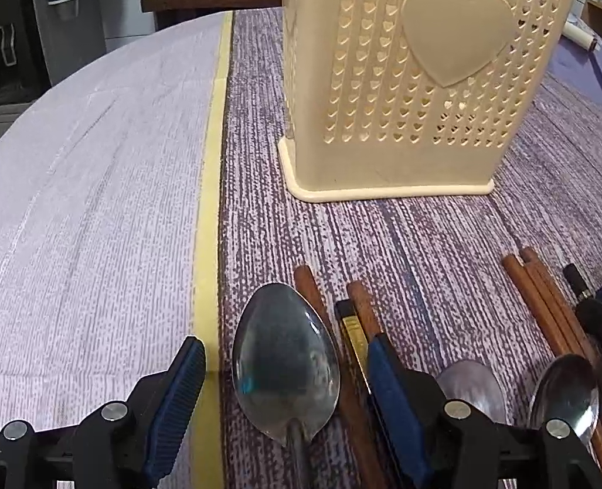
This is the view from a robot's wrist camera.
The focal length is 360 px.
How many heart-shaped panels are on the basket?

Just one.

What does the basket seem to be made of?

It seems to be made of plastic.

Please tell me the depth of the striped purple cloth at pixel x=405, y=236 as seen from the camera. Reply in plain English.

Close to 17.6 cm.

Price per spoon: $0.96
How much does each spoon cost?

Each spoon costs $0.96.

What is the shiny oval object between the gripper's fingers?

It is a metal spoon.

